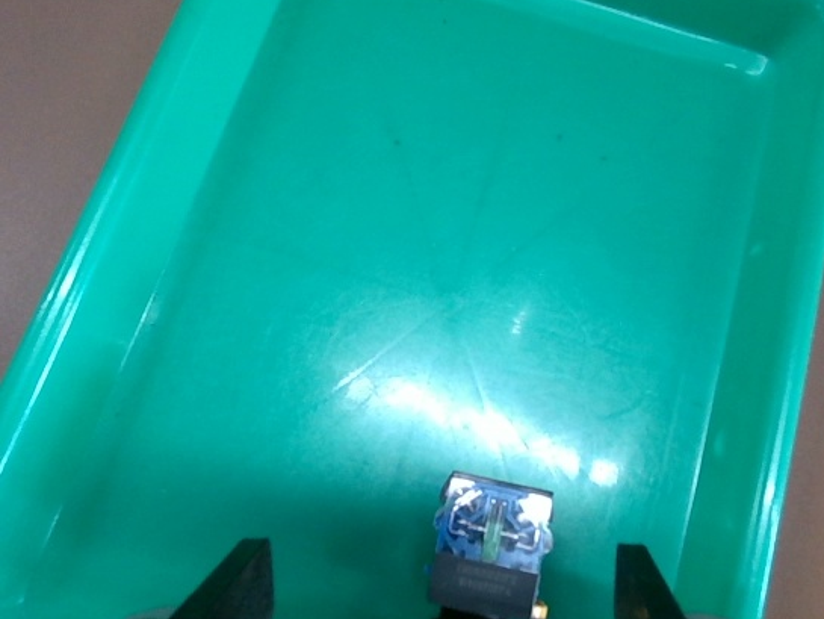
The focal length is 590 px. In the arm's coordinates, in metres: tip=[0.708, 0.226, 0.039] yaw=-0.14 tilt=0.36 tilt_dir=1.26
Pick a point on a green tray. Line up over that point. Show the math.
Green tray: at (415, 229)
Where the gripper would land: (449, 551)
Offset right in the image ≈ -0.013 m
Offset up in the image ≈ 0.117 m
Image right, in the arm's axes = (cos(yaw), sin(yaw)) = (cos(-0.14), sin(-0.14)) = (0.990, -0.140)
Image up, in the arm's axes = (-sin(yaw), cos(yaw)) = (0.140, 0.990)
Move = offset right · image right + offset up · image up = -0.013 · (0.990, -0.140) + 0.117 · (0.140, 0.990) = (0.004, 0.118) m
Goal = tip + move = (0.708, 0.226) + (0.004, 0.118) = (0.712, 0.344) m
Length of the move = √(0.004² + 0.118²) = 0.118 m
Lined up to begin with (within 0.02 m)? 0.118 ≥ 0.02, so no
